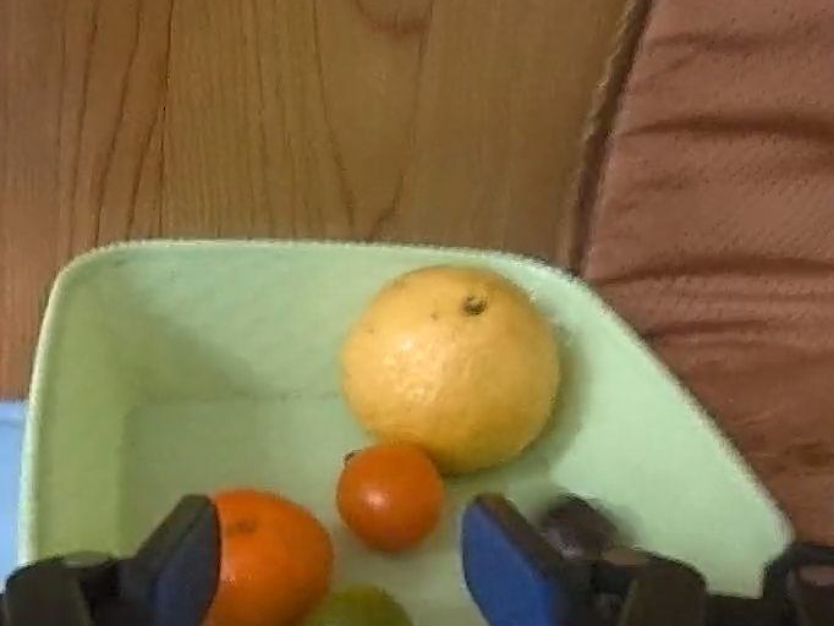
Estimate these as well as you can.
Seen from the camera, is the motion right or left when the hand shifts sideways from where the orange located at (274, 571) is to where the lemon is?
right
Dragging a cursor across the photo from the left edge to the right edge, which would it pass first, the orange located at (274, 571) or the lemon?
the orange
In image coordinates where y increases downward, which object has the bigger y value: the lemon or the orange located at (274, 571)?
the orange
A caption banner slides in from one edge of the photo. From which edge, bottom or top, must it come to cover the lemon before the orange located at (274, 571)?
top
